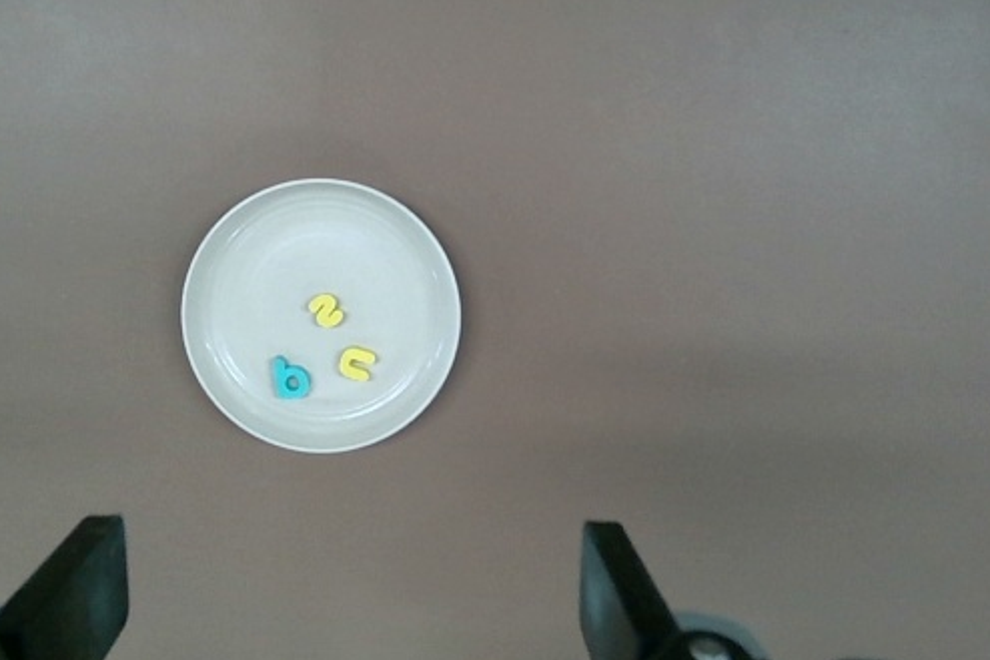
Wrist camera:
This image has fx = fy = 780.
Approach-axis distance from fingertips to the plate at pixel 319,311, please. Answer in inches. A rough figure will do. 16 inches
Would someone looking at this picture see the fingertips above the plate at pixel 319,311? no
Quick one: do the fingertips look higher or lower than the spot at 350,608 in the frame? higher
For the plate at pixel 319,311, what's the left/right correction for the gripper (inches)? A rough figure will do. 2 inches to the left
